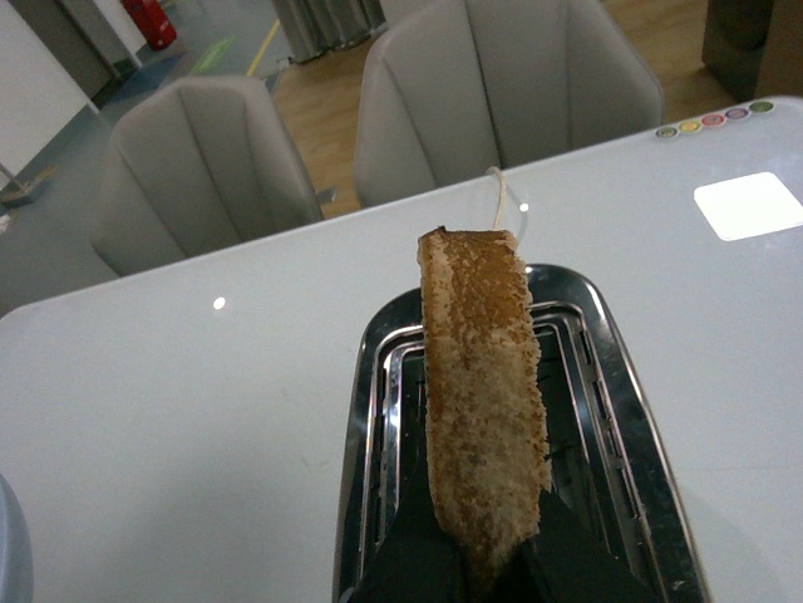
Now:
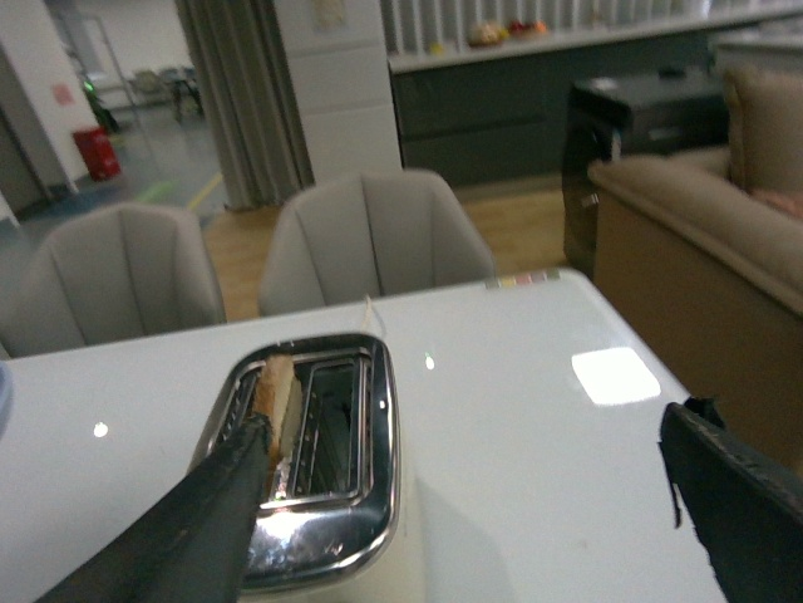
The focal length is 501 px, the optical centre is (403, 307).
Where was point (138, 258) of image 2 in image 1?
[211, 146]
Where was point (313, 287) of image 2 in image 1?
[417, 159]
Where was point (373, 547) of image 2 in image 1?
out of view
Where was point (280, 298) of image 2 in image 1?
[381, 178]
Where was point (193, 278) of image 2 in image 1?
[276, 163]
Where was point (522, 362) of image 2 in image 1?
[737, 249]
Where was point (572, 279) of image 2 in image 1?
[792, 107]
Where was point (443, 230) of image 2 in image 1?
[584, 57]
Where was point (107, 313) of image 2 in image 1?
[193, 213]
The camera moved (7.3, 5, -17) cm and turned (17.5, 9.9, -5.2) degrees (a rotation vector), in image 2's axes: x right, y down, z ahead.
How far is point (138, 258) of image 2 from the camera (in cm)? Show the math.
Match in image 1: (211, 146)
Lens distortion: small
Corrected for the turn = (211, 146) rotated by (-17.5, -9.9, 5.2) degrees = (127, 277)
Disparity in y = 277 - 258 = 19 px
Pixels from centre = 277 - 307 = -30 px
Depth = (focal length · move down - pixels from centre · move ahead) / disparity = (501 · 5 - (-30) · (-17)) / 19 = (2505 - 510) / 19 = 1995 / 19 = 105.0 cm
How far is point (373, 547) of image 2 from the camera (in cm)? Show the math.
Match in image 1: out of view, so can't triangulate
Depth by eye ≈ 29.0 cm
